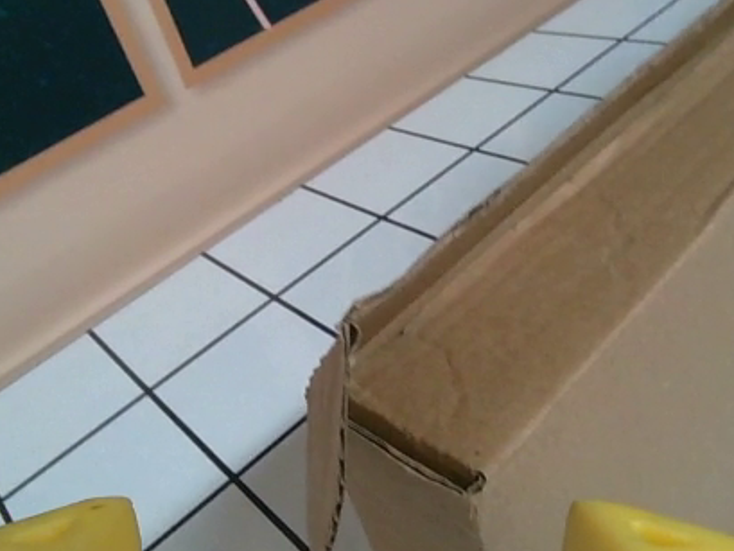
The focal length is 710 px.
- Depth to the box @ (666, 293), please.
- about 6.8 inches
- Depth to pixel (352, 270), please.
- about 18.4 inches
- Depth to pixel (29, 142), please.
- about 18.4 inches
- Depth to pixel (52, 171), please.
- about 18.9 inches
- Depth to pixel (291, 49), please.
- about 22.7 inches
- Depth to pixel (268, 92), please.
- about 22.5 inches
